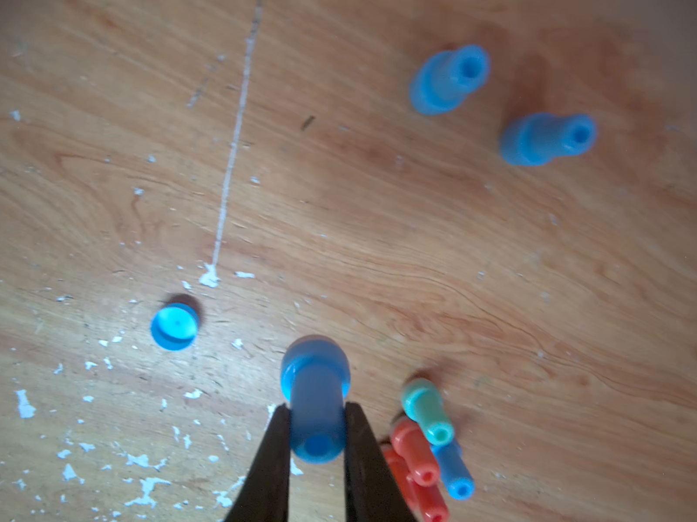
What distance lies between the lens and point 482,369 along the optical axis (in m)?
0.22

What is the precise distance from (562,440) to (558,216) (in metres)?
0.17

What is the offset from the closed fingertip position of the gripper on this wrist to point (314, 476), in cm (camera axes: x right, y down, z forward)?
(-1.7, 10.0, 12.2)

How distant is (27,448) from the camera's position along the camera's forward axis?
17.1 centimetres

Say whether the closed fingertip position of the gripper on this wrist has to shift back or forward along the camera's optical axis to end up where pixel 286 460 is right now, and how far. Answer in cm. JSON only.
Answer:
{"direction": "back", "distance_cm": 2.2}

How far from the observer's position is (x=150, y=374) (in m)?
0.17

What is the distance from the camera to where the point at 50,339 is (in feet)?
0.52

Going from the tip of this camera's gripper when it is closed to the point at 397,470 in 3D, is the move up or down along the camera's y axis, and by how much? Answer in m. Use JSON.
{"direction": "down", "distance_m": 0.086}

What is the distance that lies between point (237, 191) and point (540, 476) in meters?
0.31

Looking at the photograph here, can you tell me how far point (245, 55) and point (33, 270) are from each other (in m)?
0.16

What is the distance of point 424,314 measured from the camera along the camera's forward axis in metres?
0.20

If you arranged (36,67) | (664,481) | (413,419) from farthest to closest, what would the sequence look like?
(664,481)
(413,419)
(36,67)

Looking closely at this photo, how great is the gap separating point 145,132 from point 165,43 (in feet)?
0.14

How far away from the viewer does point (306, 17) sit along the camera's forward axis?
14.5cm

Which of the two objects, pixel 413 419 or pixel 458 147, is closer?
pixel 458 147

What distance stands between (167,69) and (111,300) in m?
0.12

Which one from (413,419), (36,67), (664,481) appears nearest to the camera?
(36,67)

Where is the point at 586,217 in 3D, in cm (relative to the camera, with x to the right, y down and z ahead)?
(15.3, -2.7, 20.7)

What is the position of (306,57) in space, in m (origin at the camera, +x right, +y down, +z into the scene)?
(-0.023, -0.099, 0.150)

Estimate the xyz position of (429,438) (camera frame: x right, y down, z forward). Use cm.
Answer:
(4.7, 9.9, 18.3)

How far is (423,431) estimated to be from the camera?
0.19 meters

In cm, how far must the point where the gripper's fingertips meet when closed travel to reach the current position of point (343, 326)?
9.7

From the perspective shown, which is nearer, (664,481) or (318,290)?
(318,290)

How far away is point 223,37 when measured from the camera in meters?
0.14

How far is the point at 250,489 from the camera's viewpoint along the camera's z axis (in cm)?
6.2

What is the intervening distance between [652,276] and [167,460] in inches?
14.11

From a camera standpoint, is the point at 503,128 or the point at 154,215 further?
the point at 503,128
